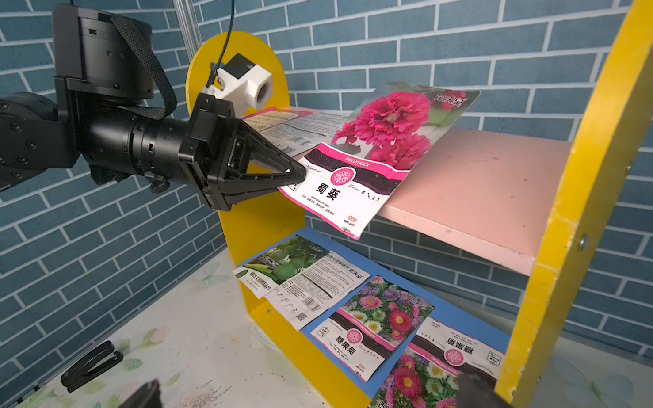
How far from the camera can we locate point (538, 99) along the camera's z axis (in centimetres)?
50.5

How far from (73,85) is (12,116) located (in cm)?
5.2

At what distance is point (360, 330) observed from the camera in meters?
0.463

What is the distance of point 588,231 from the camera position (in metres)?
0.190

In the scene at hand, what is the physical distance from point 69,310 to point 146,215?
27.0 centimetres

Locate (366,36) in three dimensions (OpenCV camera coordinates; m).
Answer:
(0.075, -0.303, 0.609)

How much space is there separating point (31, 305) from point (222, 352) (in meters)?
0.434

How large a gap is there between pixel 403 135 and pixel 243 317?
56.8 centimetres

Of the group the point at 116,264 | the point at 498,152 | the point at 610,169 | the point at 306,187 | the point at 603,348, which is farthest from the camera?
the point at 116,264

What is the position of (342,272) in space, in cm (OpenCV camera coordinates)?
(3.0, 12.5, 57.5)

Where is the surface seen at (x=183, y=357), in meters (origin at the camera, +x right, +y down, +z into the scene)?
(-0.311, 0.310, 0.605)

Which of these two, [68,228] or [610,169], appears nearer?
[610,169]

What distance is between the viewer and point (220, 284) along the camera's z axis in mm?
790

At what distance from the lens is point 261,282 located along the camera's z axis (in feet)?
1.856

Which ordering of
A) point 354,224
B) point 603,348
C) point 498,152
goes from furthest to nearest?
point 603,348 > point 498,152 > point 354,224

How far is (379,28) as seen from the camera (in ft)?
1.943

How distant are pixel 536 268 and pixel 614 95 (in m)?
0.084

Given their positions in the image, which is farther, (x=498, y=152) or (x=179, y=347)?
(x=179, y=347)

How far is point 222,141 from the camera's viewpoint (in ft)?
0.897

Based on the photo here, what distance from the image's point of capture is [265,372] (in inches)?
22.32

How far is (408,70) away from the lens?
59.5cm

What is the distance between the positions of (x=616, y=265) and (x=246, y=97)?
0.629 meters

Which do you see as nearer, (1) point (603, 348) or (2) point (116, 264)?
(1) point (603, 348)
